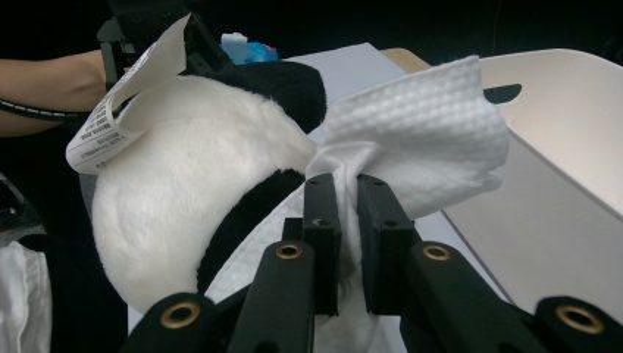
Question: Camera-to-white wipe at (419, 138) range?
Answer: Approximately 10.5 centimetres.

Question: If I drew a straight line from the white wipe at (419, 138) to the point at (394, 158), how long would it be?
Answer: Approximately 1.5 centimetres.

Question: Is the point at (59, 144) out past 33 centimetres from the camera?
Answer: Yes.

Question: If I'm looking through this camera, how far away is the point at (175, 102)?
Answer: Approximately 14.7 centimetres.

